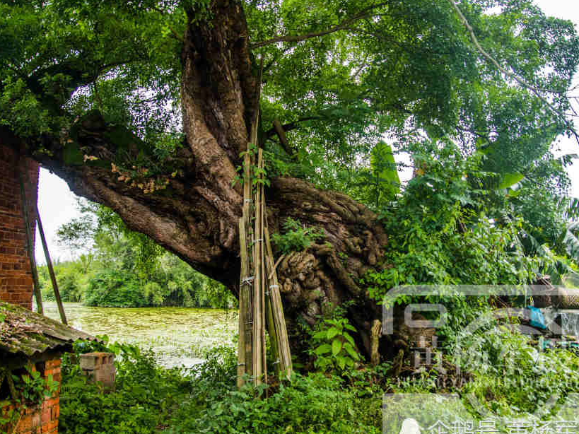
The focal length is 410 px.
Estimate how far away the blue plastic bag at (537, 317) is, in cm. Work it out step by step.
Opposite edges: (538, 308), (538, 329)
Actual size ~ 30.6 cm
Size in the image = 329 - 308 = 21 px
Depth = focal length * actual size / size in the image = 410 * 30.6 / 21 = 597.4 cm
